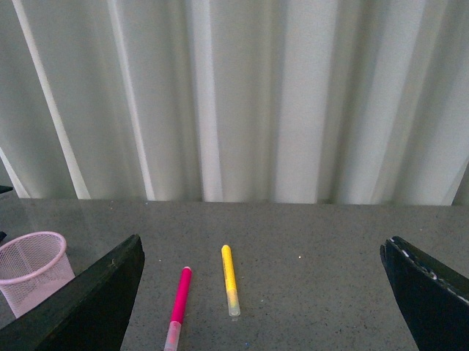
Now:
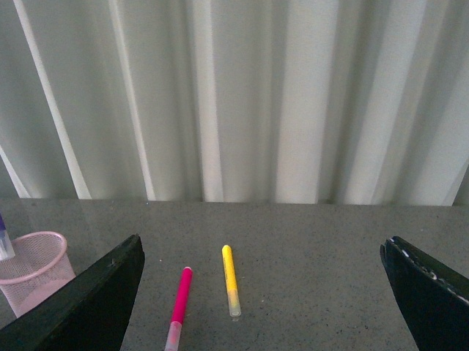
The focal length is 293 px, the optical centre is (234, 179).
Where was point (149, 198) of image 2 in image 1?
[149, 198]
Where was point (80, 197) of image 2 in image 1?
[79, 197]
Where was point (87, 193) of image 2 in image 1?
[87, 193]
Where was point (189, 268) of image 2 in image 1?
[188, 267]
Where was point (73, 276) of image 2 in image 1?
[73, 276]
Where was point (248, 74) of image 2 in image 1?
[247, 74]
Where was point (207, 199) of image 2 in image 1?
[206, 199]
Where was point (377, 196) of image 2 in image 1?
[377, 195]
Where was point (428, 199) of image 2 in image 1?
[427, 198]
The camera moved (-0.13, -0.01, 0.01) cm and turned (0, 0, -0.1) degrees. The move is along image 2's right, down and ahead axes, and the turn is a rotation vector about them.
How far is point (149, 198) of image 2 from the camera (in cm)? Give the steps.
In image 1: (149, 198)
Lens distortion: small
Corrected for the turn = (149, 198) rotated by (0, 0, 0.1) degrees = (149, 198)
Shift in x = 149 - 149 = 0 px, too small to triangulate
Depth by eye ≈ 67.7 cm
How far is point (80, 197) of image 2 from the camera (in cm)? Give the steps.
In image 1: (79, 197)
Lens distortion: small
Corrected for the turn = (79, 197) rotated by (0, 0, 0.1) degrees = (79, 197)
Shift in x = 79 - 80 = -1 px, too small to triangulate
Depth by eye ≈ 67.4 cm
